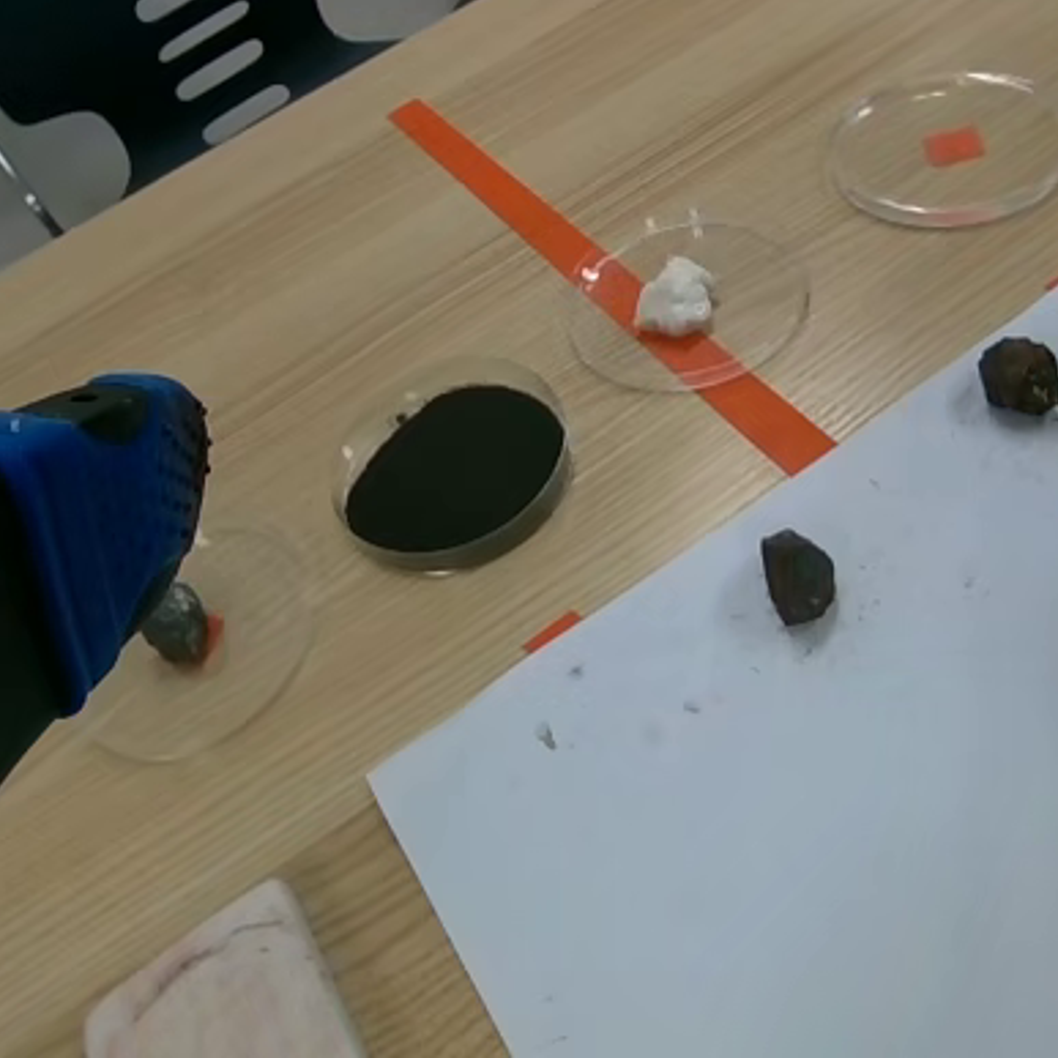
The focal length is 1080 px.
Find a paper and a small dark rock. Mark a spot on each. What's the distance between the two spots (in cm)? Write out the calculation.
Paper: at (925, 826), depth ~ 27.1 cm
Small dark rock: at (1021, 375), depth ~ 33.1 cm
Gap across the image ~ 12.8 cm
Depth gap = 33.1 - 27.1 = 6.0 cm
Straight-line distance = sqrt(gap across the image**2 + depth gap**2) = sqrt(12.8**2 + 6.0**2) = 14.1 cm
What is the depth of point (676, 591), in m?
0.334
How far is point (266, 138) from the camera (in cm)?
59.3
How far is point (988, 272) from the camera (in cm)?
38.6
